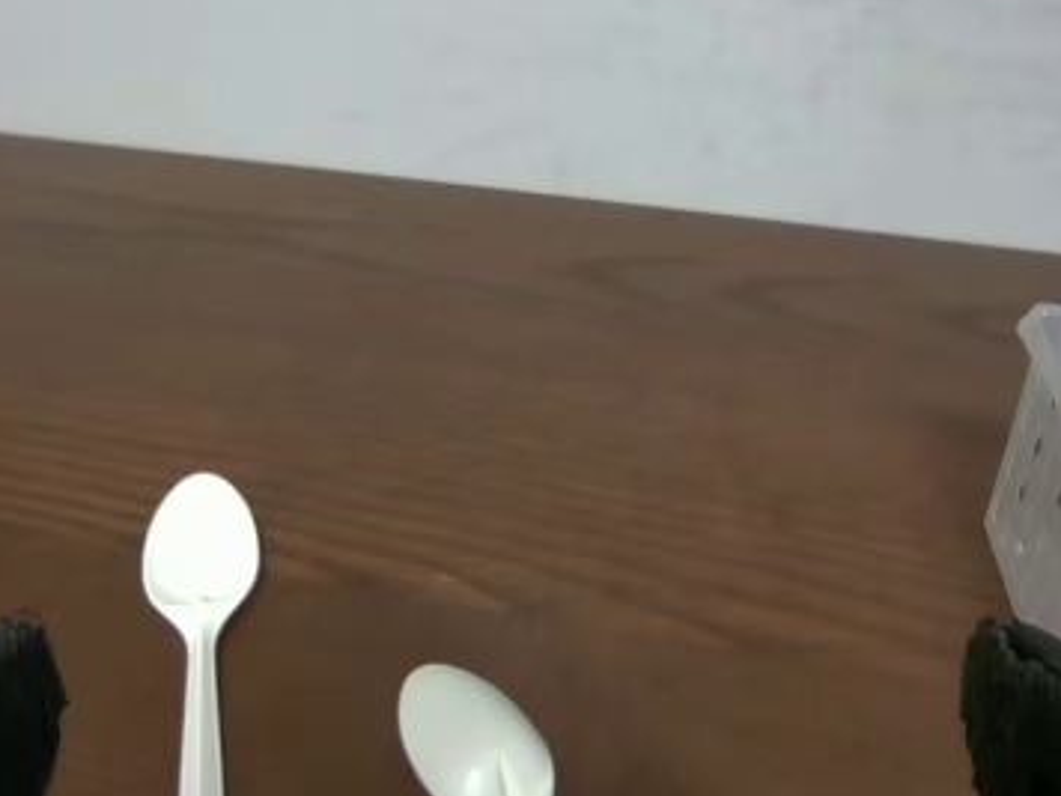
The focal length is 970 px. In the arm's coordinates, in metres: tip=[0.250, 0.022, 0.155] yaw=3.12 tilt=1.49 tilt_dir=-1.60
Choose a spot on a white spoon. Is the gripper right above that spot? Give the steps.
White spoon: at (472, 737)
Spot straight below the gripper: below the image
Gap right in the image: about 0.004 m
Gap up in the image: about 0.112 m
Image right, in the arm's axes = (cos(yaw), sin(yaw)) = (cos(3.12), sin(3.12)) = (-1.000, 0.022)
Image up, in the arm's axes = (-sin(yaw), cos(yaw)) = (-0.022, -1.000)
Move = gap right * image right + gap up * image up = 0.004 * (-1.000, 0.022) + 0.112 * (-0.022, -1.000) = (-0.006, -0.112) m
Goal = tip + move = (0.250, 0.022) + (-0.006, -0.112) = (0.244, -0.090) m
Length of the move = sqrt((-0.006)^2 + (-0.112)^2) = 0.112 m
Lined up (within 0.02 m)? 0.112 >= 0.02, so no
